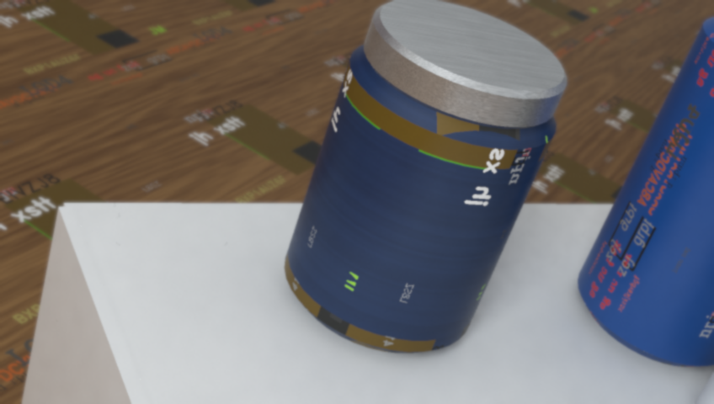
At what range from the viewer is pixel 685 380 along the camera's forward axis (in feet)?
1.510

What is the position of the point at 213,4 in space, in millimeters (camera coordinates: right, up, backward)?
(-190, 262, -1443)

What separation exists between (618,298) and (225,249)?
0.166 metres

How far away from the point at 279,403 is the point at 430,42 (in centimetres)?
13.4

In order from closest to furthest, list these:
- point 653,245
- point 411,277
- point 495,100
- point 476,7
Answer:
point 495,100 → point 411,277 → point 653,245 → point 476,7

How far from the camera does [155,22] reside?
1.343 m

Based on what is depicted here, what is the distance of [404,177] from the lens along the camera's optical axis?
0.372 m

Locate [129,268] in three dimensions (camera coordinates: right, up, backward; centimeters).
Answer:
(-8.6, -2.5, -41.2)

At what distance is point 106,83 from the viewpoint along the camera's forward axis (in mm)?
1175

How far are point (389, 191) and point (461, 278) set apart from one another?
4.7 cm

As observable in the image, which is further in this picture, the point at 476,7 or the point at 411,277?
the point at 476,7

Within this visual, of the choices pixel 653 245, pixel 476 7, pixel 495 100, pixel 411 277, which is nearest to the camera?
pixel 495 100

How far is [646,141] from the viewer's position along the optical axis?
1.493 feet

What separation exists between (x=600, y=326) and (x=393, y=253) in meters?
0.135

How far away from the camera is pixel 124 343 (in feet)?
1.232

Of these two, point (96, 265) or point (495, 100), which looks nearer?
point (495, 100)

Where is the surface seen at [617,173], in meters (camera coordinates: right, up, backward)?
(0.328, 0.036, -1.372)

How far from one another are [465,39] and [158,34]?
3.218 feet

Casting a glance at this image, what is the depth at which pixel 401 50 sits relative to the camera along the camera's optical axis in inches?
14.27

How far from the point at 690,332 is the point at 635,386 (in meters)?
0.032

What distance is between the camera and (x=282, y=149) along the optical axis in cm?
116.8

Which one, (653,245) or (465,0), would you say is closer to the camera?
(653,245)

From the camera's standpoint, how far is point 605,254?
46.7 cm
